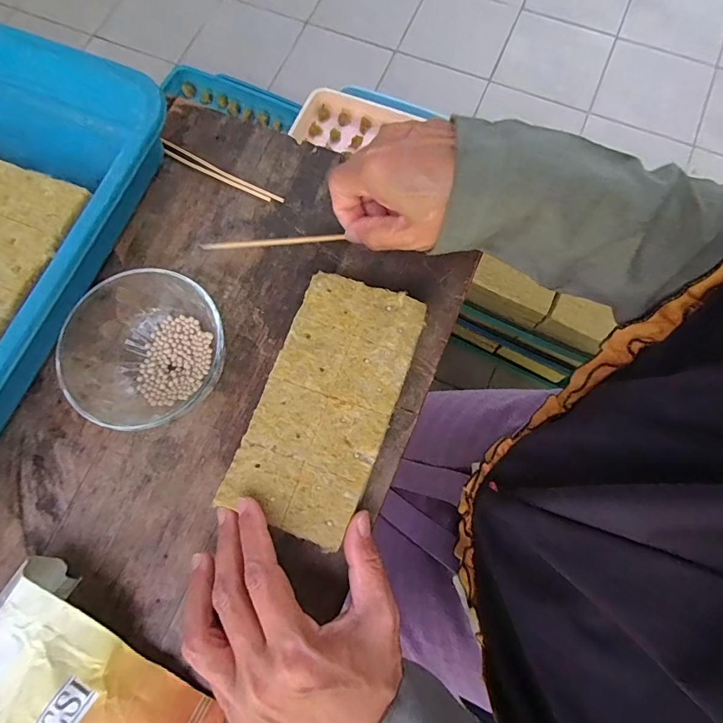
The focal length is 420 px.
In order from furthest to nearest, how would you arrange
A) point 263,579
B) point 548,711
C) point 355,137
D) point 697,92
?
point 697,92
point 355,137
point 548,711
point 263,579

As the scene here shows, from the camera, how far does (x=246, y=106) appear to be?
42.06 inches

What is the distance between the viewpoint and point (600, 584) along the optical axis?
22.7cm

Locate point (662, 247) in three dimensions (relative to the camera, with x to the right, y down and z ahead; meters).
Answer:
(0.173, -0.065, 0.242)

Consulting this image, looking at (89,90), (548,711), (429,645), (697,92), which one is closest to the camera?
(548,711)

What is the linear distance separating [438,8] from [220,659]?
5.470 feet

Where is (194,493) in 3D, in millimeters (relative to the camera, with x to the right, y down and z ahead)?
(-103, 81, 259)

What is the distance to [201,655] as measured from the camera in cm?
20.0

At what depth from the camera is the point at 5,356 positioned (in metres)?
0.226

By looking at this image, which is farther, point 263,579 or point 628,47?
point 628,47

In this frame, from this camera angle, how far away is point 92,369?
0.251m

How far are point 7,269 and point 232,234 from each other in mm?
130

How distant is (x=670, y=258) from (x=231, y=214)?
282 millimetres

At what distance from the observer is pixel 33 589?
0.217 meters

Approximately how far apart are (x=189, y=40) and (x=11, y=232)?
54.68 inches

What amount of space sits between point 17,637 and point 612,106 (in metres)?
1.550

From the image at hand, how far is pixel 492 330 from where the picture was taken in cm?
87.1

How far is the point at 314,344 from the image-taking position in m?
0.253

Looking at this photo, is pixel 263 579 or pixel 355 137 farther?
pixel 355 137

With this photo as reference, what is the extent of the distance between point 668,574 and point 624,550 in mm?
23

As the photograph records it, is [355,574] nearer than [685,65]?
Yes

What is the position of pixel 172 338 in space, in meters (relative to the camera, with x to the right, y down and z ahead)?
(-0.121, -0.015, 0.269)

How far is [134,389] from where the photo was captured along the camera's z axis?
259mm
